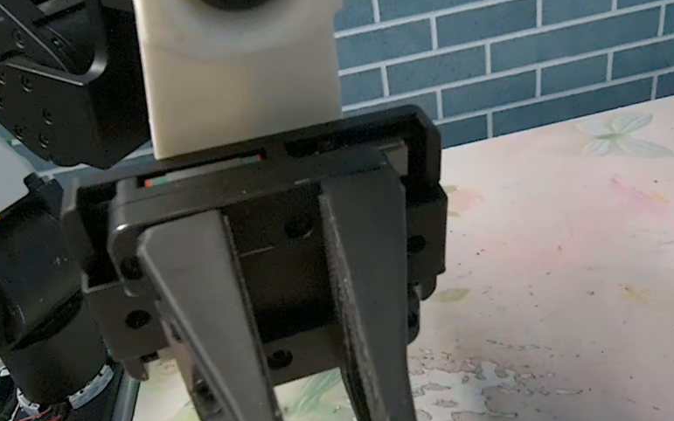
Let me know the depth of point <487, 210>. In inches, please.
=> Approx. 21.9 inches.
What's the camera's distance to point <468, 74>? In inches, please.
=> Approx. 27.7 inches.
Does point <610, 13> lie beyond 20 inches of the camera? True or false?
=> True.
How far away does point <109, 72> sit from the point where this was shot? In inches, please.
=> Approx. 8.3 inches.
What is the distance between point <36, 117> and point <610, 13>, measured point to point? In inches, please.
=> Approx. 26.3 inches.
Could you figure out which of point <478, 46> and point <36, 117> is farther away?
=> Point <478, 46>.
